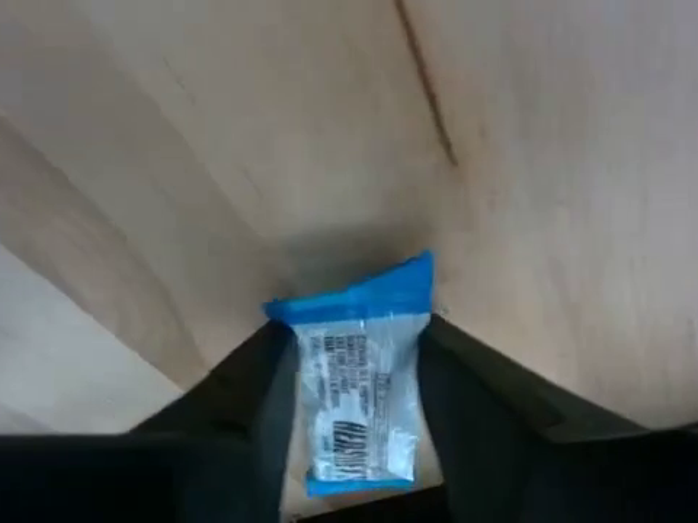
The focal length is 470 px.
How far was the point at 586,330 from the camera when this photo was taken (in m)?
0.115

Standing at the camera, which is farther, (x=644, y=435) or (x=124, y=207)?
(x=124, y=207)

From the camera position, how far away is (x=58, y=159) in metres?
0.072

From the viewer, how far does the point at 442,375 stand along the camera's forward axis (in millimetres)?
90

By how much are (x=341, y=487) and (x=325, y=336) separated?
0.149 ft

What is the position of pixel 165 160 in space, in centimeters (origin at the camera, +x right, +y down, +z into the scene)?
(-3.0, -1.6, 7.5)

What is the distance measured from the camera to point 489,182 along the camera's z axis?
0.084 metres

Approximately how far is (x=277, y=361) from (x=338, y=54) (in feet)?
0.160

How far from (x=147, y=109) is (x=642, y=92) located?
76mm

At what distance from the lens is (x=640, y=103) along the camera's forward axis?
7.7 centimetres

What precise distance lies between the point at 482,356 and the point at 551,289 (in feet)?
0.100

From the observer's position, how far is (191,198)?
0.080m

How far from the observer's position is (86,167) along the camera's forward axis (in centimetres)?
7.4

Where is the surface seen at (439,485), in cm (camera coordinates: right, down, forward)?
(3.1, 7.8, 16.7)

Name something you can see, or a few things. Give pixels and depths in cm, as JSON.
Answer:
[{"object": "blue-and-white wrapped mini bar", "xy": [355, 381], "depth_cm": 10.0}]

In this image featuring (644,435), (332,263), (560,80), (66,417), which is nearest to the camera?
(644,435)

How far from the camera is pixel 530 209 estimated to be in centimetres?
8.9

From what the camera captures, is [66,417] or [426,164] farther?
[66,417]
